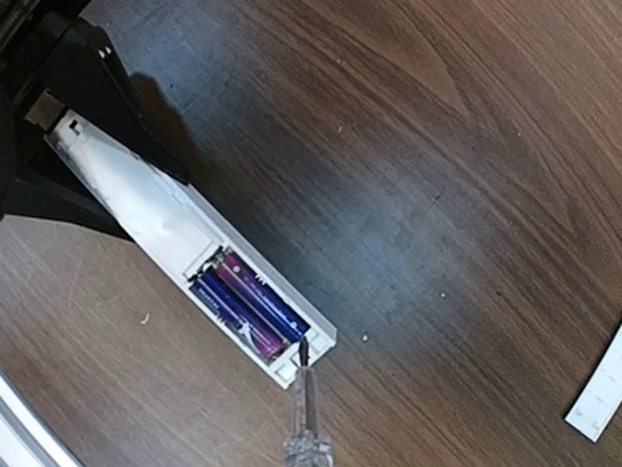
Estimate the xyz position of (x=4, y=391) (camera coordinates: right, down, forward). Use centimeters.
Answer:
(-16.4, 8.4, 20.0)

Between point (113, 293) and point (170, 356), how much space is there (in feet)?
0.134

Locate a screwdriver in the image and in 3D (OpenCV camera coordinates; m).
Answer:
(306, 422), at (-0.001, 0.048, 0.111)

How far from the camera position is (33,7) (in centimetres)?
11.7

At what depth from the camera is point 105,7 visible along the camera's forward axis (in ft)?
0.716

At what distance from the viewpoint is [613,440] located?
0.212 meters

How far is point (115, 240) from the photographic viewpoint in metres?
0.209

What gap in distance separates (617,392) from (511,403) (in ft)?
0.233

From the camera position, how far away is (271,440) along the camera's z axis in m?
0.205

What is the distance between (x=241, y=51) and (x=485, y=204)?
0.471 feet

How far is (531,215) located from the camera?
219 millimetres

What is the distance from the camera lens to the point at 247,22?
0.220 m

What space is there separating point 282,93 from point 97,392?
0.174 meters

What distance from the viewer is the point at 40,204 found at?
0.152m

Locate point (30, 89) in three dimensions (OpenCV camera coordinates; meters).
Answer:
(-0.097, -0.051, 0.135)
